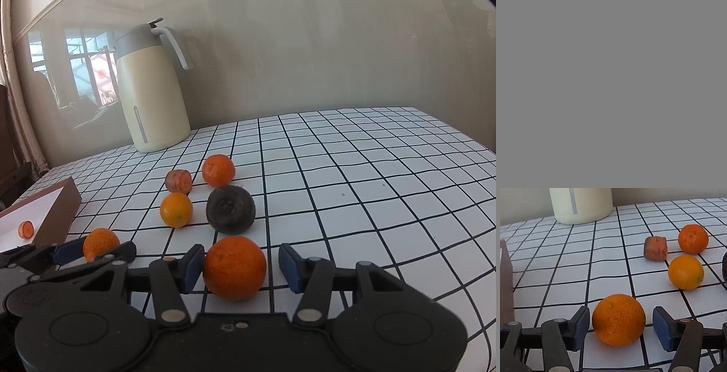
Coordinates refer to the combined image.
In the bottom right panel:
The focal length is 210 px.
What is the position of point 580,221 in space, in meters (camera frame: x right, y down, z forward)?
(-0.067, -0.115, 0.405)

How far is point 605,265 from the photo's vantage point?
0.857 feet

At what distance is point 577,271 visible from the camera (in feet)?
0.842

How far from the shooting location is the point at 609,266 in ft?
0.846

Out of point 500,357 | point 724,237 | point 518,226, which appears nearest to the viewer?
point 500,357

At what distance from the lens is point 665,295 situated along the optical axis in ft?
0.651

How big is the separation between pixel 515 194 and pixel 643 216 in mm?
360

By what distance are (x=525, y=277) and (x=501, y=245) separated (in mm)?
56

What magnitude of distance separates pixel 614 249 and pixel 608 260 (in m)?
0.031

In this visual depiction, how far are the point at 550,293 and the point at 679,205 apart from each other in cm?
37.6

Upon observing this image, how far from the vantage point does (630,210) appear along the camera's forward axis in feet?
1.502

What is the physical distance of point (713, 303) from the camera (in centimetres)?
17.8

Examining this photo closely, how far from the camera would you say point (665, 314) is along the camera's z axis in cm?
12.3

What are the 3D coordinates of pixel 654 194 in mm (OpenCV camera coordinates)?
(108, -222, 512)

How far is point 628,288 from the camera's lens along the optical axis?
8.53 inches

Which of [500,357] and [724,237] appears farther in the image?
[724,237]

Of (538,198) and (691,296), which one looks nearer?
(691,296)
